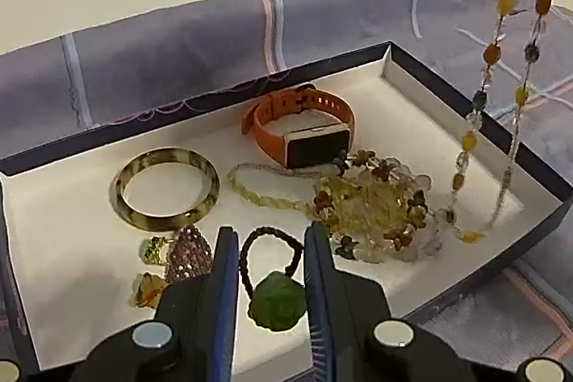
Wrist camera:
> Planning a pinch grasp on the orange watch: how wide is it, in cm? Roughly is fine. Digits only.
7
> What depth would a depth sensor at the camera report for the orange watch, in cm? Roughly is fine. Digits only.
30
